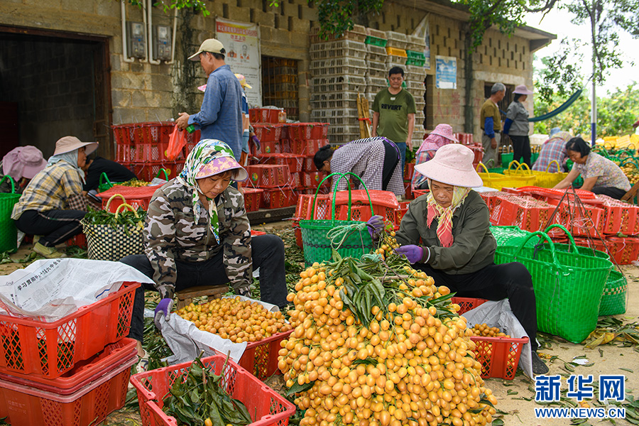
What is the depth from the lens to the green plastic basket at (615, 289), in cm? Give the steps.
Edges: (612, 268), (604, 315)
Physical size parallel to the image plane ≈ 34.6 cm
Size in pixels = √((612 − 604)² + (315 − 268)²) = 48 px
Focal length ≈ 510 px
Distance = focal length × physical size / size in pixels = 510 × 34.6 / 48 = 367.6 cm
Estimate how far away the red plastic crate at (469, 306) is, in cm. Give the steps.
Edges: (459, 314), (487, 300)
Physical size parallel to the image plane ≈ 20.3 cm
Size in pixels = √((487 − 459)² + (314 − 300)²) = 31 px
Distance = focal length × physical size / size in pixels = 510 × 20.3 / 31 = 334.0 cm
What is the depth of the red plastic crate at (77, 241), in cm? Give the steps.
Edges: (65, 242), (86, 242)
Physical size parallel to the image plane ≈ 23.6 cm
Size in pixels = 86 − 65 = 21 px
Distance = focal length × physical size / size in pixels = 510 × 23.6 / 21 = 573.1 cm
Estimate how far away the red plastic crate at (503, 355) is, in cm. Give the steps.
Edges: (470, 338), (528, 338)
Physical size parallel to the image plane ≈ 31.9 cm
Size in pixels = 528 − 470 = 58 px
Distance = focal length × physical size / size in pixels = 510 × 31.9 / 58 = 280.5 cm
